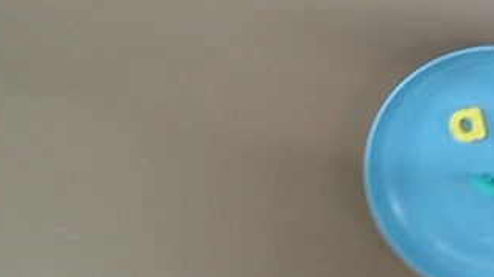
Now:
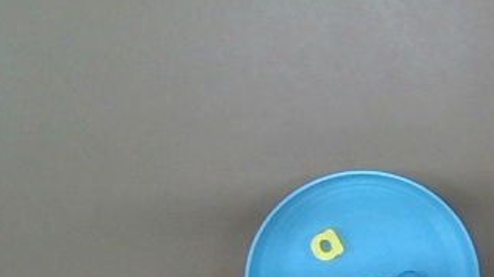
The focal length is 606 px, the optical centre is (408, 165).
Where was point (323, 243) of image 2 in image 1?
[464, 121]
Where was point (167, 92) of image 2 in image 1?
out of view
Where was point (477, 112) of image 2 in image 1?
out of view
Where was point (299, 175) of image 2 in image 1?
[457, 36]
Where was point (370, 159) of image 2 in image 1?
out of view
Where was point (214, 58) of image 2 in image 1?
out of view
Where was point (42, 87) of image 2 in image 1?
out of view
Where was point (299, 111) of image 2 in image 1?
out of view
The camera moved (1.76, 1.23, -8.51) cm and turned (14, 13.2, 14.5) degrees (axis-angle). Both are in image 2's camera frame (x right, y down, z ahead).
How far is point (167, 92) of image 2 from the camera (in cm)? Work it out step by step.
Match in image 1: out of view, so can't triangulate
Depth by eye ≈ 50.8 cm
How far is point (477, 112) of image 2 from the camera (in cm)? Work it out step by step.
Match in image 1: out of view, so can't triangulate
Depth by eye ≈ 52.4 cm
